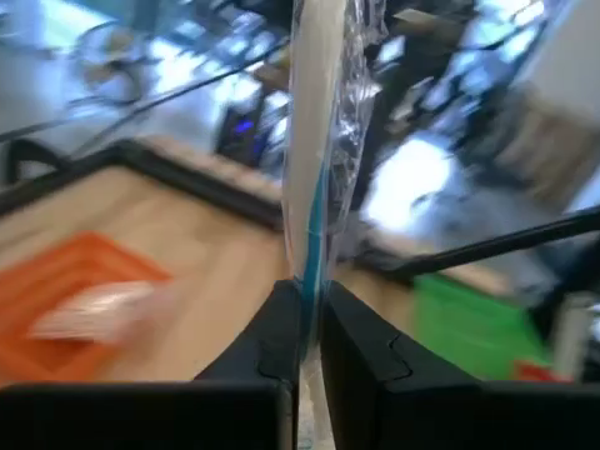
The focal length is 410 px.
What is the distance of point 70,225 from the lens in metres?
0.49

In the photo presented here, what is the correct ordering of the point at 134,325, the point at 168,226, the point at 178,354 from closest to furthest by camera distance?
the point at 134,325, the point at 178,354, the point at 168,226

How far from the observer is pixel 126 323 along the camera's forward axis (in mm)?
328

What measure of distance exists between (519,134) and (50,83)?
4.02m

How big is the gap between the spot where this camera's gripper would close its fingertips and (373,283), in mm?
539

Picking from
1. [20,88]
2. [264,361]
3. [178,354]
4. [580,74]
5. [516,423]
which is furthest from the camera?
[580,74]

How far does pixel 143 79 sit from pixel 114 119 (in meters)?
0.50

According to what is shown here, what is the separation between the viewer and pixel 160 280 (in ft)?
1.28

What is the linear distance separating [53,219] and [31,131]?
7.550ft

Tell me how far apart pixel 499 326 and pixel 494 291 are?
5.78 inches

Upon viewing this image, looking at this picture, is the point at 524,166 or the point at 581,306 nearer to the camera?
the point at 581,306

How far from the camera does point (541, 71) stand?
141.55 inches

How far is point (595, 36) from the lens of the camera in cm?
345.5

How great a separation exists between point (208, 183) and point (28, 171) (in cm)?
26.7

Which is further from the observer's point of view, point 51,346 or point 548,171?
point 548,171

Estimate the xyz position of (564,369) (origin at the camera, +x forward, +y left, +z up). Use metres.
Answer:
(0.562, -0.357, -0.195)

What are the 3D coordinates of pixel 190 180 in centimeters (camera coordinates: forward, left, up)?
(67.8, 18.6, 7.5)

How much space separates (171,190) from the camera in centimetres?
65.8

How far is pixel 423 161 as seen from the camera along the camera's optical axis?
364.9cm

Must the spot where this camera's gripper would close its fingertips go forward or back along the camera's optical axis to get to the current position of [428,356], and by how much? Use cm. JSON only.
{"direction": "back", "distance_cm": 4.3}

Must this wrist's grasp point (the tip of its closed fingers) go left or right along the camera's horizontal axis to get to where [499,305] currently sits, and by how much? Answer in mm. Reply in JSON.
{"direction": "right", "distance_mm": 285}

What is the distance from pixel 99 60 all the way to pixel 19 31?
54.22 inches

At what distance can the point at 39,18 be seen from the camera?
144.87 inches

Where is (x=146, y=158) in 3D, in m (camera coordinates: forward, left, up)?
(0.686, 0.265, 0.116)

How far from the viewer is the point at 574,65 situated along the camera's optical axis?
355.6 cm

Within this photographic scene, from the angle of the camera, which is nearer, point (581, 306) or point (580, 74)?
point (581, 306)

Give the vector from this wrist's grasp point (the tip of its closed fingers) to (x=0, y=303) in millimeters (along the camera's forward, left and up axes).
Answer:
(216, 258, -46)
